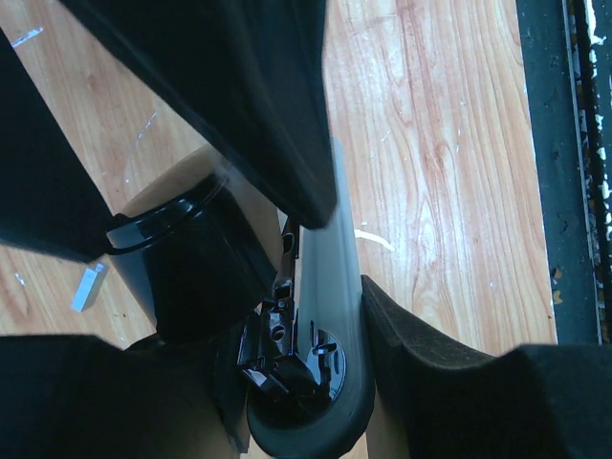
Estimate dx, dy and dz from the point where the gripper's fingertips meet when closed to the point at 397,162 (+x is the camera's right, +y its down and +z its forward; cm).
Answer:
(5.5, -6.3, 8.6)

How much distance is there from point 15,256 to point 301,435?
0.263 meters

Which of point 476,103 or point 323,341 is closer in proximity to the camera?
point 323,341

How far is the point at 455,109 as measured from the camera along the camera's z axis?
229 millimetres

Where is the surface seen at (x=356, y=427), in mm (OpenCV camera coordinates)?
(10, 46, 88)

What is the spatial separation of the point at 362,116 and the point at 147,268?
0.635 ft

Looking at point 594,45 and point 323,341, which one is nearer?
point 323,341

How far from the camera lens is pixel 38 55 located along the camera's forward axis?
230 millimetres

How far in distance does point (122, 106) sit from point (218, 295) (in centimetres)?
21.5

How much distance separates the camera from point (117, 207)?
24.5cm

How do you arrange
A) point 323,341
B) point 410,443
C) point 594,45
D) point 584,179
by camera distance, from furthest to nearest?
point 584,179 > point 594,45 > point 323,341 > point 410,443

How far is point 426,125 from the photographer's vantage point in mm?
231

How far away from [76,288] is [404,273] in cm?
22.5

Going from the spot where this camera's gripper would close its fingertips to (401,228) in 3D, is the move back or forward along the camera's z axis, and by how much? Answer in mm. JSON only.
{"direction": "forward", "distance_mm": 93}

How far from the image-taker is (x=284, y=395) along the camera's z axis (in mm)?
92

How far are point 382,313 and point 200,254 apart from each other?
0.054 m

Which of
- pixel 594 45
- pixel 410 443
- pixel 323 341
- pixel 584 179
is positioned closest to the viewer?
pixel 410 443

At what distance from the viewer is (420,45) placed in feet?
0.731

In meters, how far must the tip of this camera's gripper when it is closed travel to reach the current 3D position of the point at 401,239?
0.112

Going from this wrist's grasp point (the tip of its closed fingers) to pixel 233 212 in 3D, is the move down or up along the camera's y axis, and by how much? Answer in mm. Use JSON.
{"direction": "up", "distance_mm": 22}

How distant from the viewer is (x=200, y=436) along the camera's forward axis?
67 mm

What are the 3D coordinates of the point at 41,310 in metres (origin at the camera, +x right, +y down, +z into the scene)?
(-0.190, 0.054, 0.260)

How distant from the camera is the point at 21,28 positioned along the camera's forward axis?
0.747 feet

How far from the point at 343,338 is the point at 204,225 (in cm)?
5.6

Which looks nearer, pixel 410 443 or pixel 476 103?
pixel 410 443

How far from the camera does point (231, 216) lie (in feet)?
0.217

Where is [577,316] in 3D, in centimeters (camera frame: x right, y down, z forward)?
(19.3, 6.1, 26.8)
